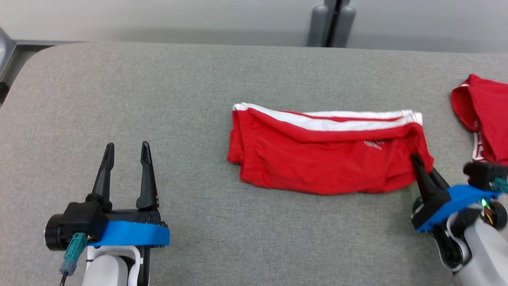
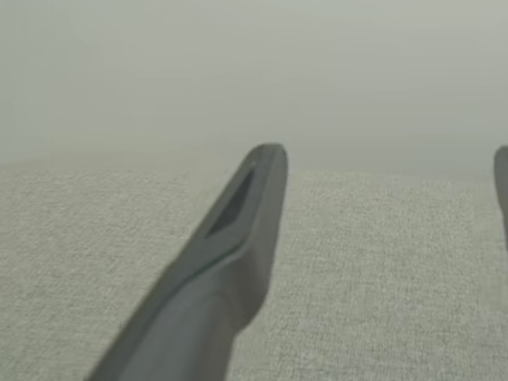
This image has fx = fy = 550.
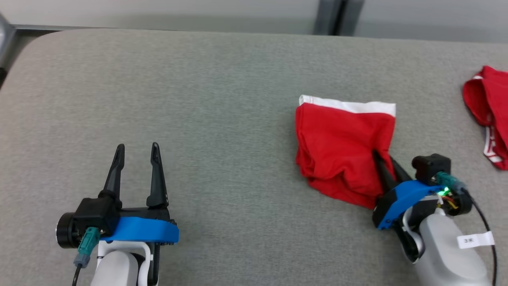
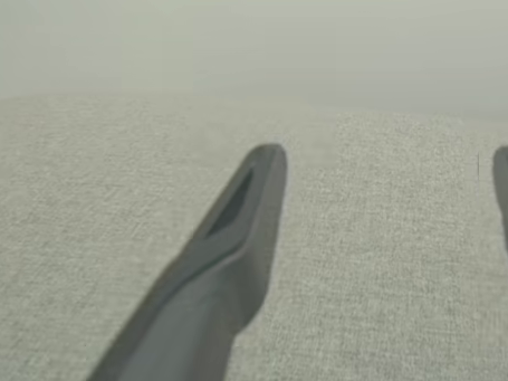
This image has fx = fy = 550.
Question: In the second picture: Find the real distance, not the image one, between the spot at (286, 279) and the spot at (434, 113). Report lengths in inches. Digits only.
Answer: 17.1

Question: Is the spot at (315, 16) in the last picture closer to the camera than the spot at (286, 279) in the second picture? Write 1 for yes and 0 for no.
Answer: 0

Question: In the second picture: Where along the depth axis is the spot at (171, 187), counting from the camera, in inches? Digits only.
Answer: 17.0

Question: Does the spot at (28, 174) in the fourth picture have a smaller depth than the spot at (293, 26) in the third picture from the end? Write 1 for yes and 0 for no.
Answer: 1

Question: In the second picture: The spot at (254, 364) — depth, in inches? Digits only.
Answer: 10.5

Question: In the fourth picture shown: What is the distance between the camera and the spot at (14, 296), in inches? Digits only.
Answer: 10.7

